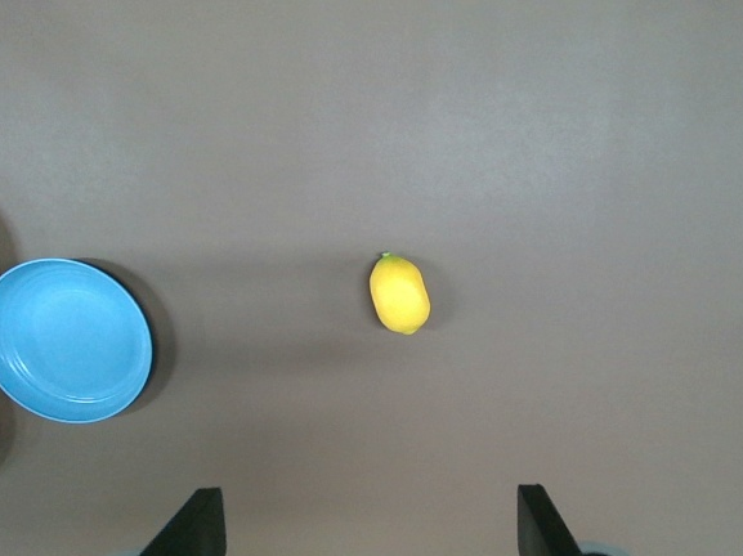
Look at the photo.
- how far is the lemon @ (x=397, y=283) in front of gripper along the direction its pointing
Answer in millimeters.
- 371 mm
